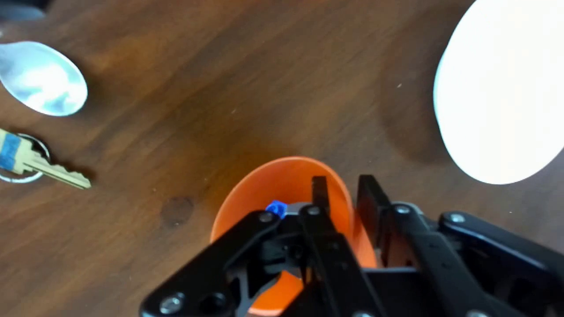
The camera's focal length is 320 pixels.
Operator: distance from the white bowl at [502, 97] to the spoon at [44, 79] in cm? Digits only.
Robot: 28.8
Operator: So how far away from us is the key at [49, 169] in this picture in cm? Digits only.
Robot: 17.0
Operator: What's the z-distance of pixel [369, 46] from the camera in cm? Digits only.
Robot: 21.5
